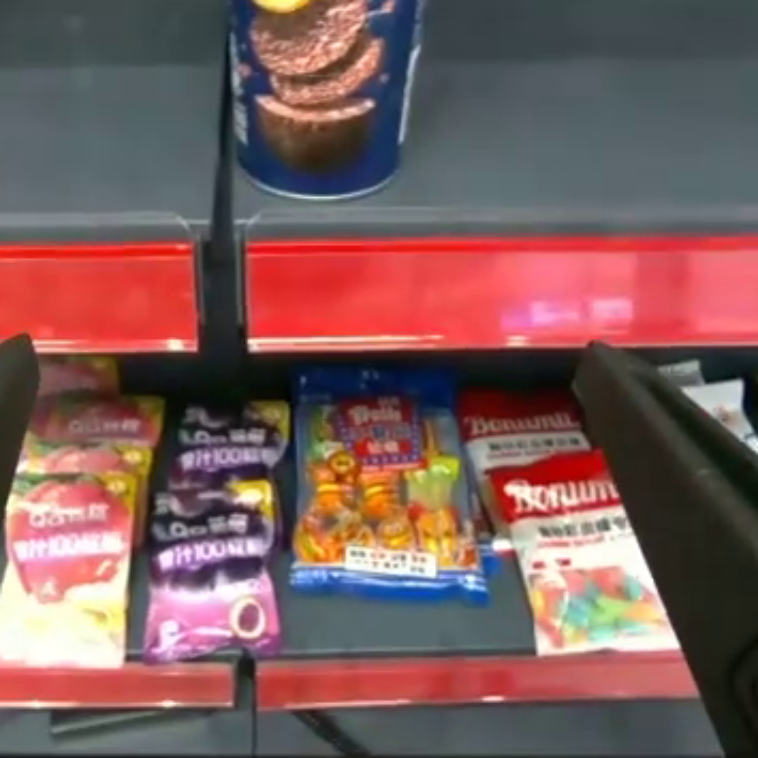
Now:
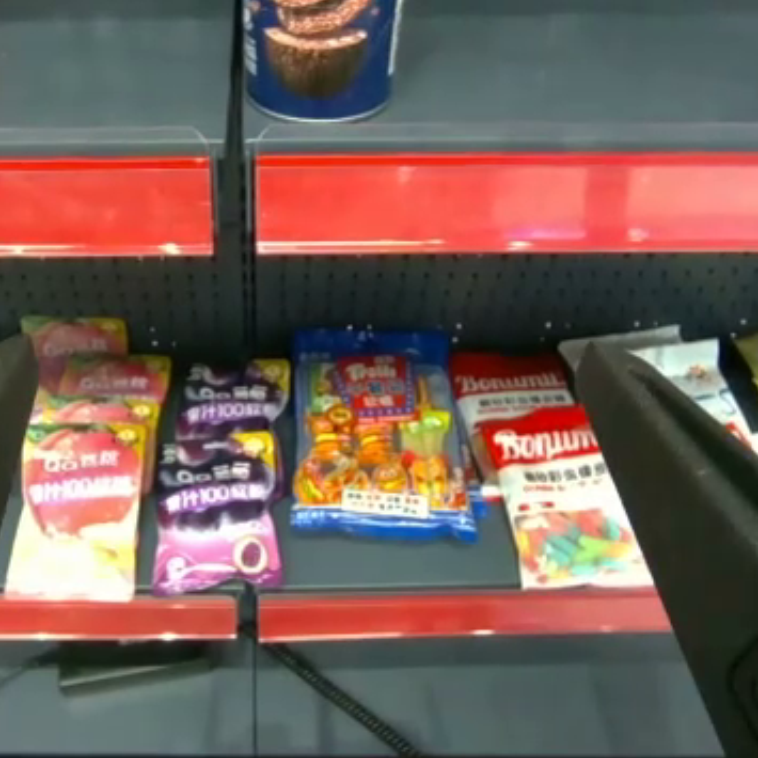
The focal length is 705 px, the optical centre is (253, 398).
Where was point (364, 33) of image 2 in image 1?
[371, 102]
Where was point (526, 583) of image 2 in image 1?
[541, 648]
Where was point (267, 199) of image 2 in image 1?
[258, 289]
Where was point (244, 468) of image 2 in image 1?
[241, 521]
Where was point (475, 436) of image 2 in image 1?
[485, 484]
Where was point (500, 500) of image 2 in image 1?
[513, 555]
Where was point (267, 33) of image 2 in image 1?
[260, 100]
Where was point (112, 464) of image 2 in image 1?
[101, 518]
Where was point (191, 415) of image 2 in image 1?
[185, 461]
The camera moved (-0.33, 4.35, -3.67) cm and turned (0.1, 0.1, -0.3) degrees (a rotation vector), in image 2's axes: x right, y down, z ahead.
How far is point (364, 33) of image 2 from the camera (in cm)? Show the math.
Match in image 1: (371, 102)
Lens distortion: small
Corrected for the turn = (371, 102) rotated by (-0.1, -0.1, 0.3) degrees = (371, 104)
Disparity in y = 104 - 33 = 71 px
Pixels from centre = 104 - 398 = -294 px
Depth = (focal length * move down - pixels from centre * move ahead) / disparity = (705 * 4.35 - (-294) * (-3.67)) / 71 = (3066.75 - 1078.98) / 71 = 1987.77 / 71 = 28.0 cm
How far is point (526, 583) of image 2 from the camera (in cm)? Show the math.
Match in image 1: (541, 648)
Lens distortion: small
Corrected for the turn = (541, 648) rotated by (-0.1, -0.1, 0.3) degrees = (538, 651)
Disparity in y = 651 - 583 = 68 px
Pixels from centre = 651 - 398 = 253 px
Depth = (focal length * move down - pixels from centre * move ahead) / disparity = (705 * 4.35 - 253 * (-3.67)) / 68 = (3066.75 - (-928.51)) / 68 = 3995.26 / 68 = 58.8 cm
